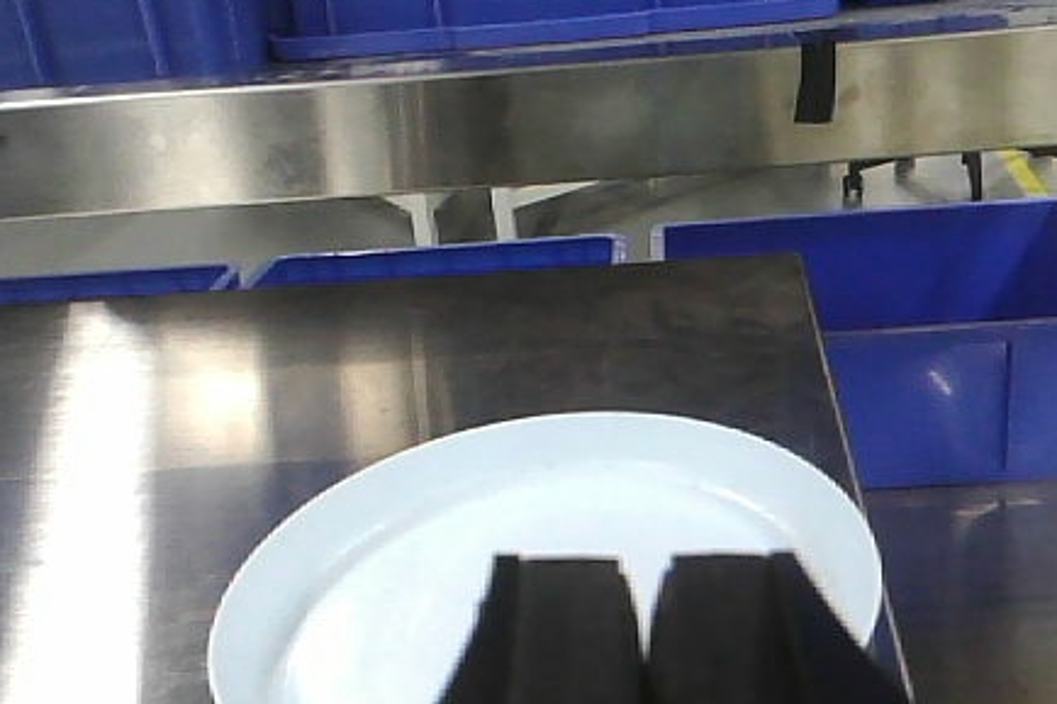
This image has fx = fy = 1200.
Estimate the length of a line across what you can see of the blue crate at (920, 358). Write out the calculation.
Real size ≈ 28.4 cm
Edges: (913, 207), (926, 482)
Size in pixels = √((926 − 913)² + (482 − 207)²) = 275 px
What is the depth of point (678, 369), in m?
0.504
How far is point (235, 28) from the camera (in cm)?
69.4
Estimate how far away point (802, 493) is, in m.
0.379
